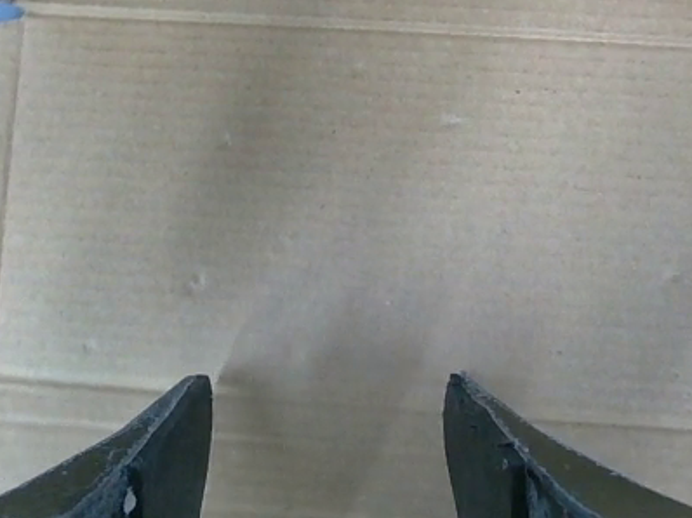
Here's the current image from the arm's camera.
Please determine how far apart the spot at pixel (157, 84) and the spot at pixel (545, 503) are.
A: 13 centimetres
B: 27 centimetres

A

Camera-to-spot at pixel (216, 421) range?
A: 16 centimetres
B: 31 centimetres

A

How far off is the spot at pixel (440, 437) from the spot at pixel (51, 475)?
A: 14 centimetres
B: 9 centimetres
C: 6 centimetres
D: 4 centimetres

B

Tell me the distance between the spot at pixel (381, 21) and the spot at pixel (216, 421).
A: 18 centimetres
B: 10 centimetres
C: 30 centimetres
D: 6 centimetres

B

Guess how far the spot at pixel (680, 407) is from the lens.
A: 15 centimetres
B: 10 centimetres

A

How much greater is the camera distance to the spot at pixel (157, 84) than to the spot at pixel (51, 475)?
A: 8 centimetres
B: 11 centimetres
C: 5 centimetres
D: 17 centimetres

A

How far into the scene is the spot at pixel (440, 437), counting from the camera?
A: 15 centimetres
B: 30 centimetres
C: 59 centimetres

A

